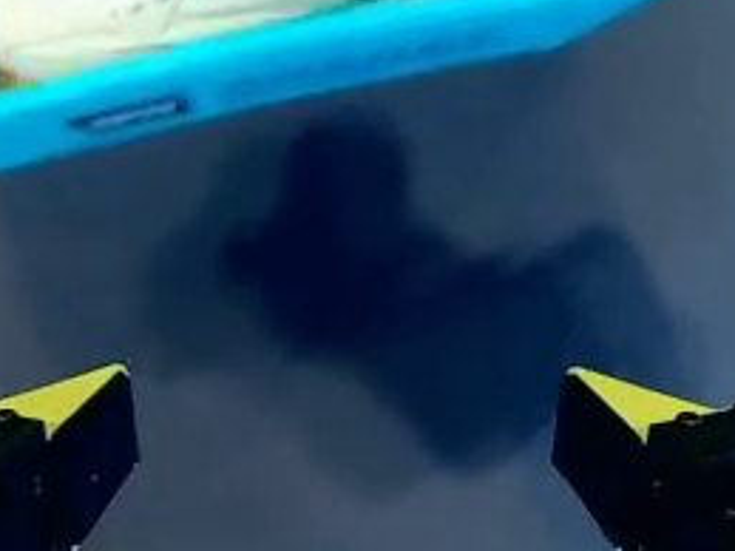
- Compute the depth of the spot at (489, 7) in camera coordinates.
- 21.0 cm
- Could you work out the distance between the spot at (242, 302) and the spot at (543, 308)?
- 19.0 cm
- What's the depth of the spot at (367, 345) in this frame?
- 36.2 cm
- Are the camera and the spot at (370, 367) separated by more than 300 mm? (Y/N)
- Y
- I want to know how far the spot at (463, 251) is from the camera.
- 36.5 cm
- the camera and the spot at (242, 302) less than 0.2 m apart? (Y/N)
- N
